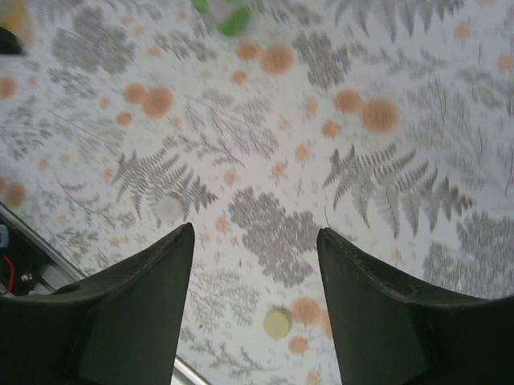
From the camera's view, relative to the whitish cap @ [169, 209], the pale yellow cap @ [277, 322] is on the right.
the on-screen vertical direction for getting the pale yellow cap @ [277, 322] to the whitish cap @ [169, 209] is up
